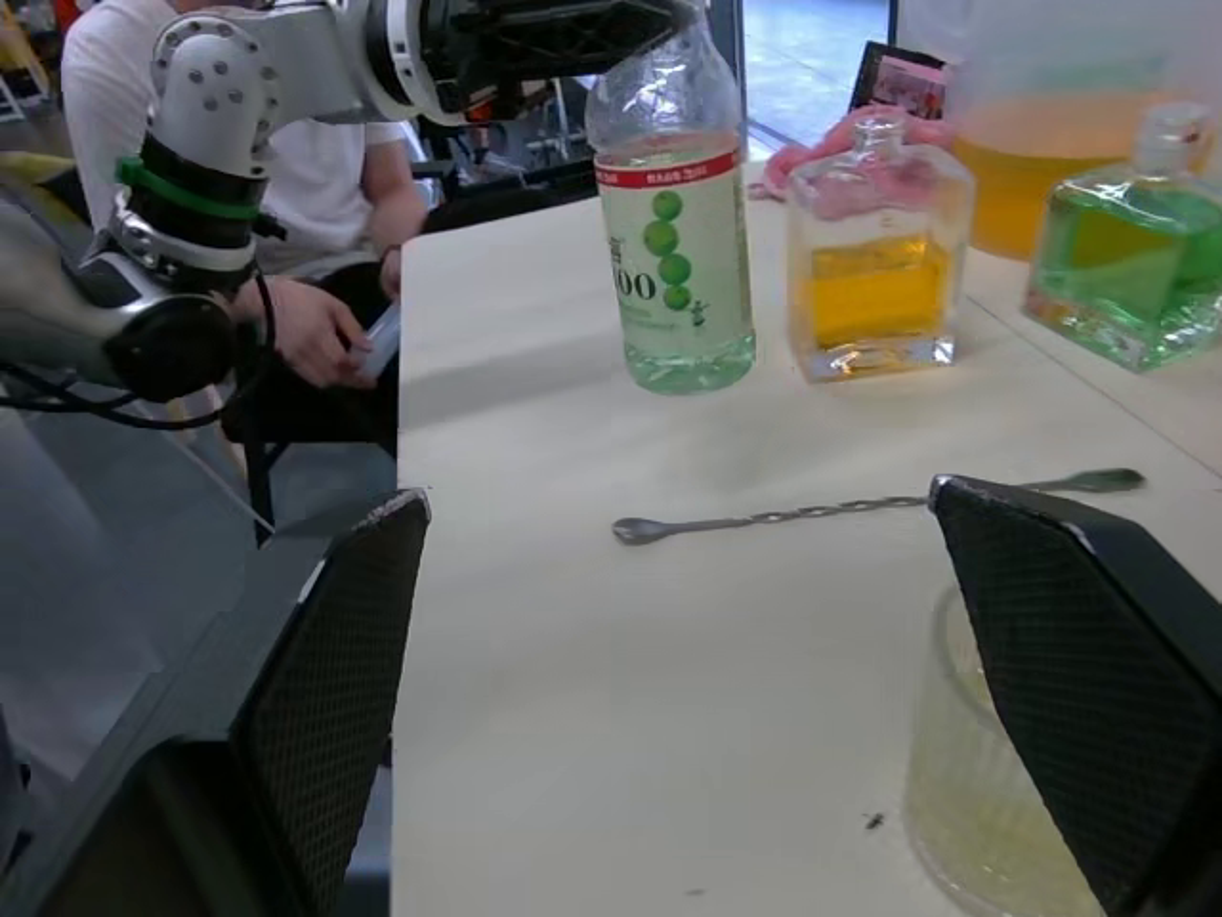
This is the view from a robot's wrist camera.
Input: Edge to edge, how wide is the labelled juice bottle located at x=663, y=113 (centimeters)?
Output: 6.9
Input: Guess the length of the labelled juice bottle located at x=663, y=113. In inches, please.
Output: 7.0
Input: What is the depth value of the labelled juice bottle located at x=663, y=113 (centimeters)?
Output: 33.7
